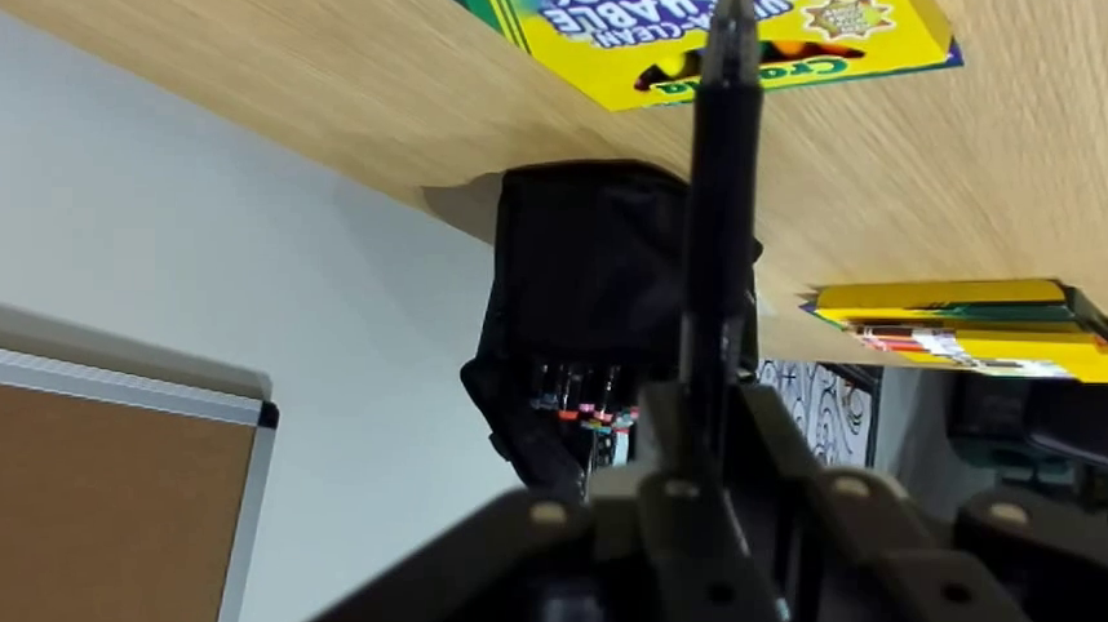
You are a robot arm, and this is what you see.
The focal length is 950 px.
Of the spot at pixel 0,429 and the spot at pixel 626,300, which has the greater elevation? The spot at pixel 0,429.
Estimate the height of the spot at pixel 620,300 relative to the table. 8.0 centimetres.
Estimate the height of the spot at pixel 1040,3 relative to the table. 0.0 centimetres.
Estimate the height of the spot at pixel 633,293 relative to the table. 7.6 centimetres.
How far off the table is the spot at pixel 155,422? 19.8 centimetres.
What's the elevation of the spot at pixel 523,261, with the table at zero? 5.9 centimetres.
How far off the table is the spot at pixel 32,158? 6.0 centimetres.
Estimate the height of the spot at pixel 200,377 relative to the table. 16.3 centimetres.
